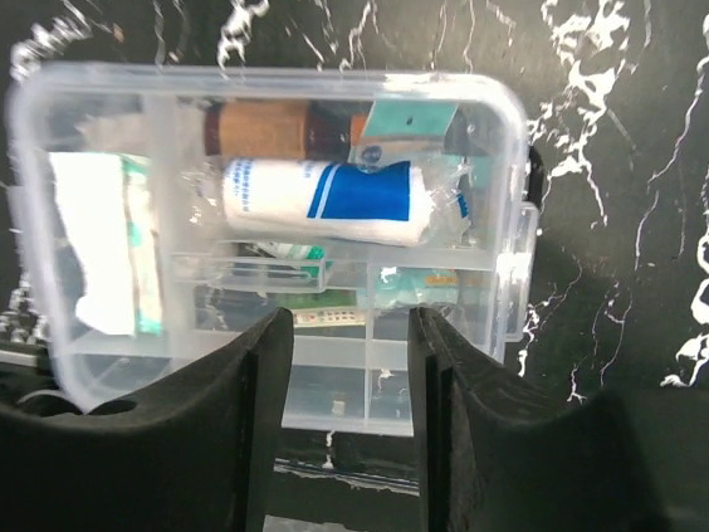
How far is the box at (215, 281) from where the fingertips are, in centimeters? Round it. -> About 9 cm.
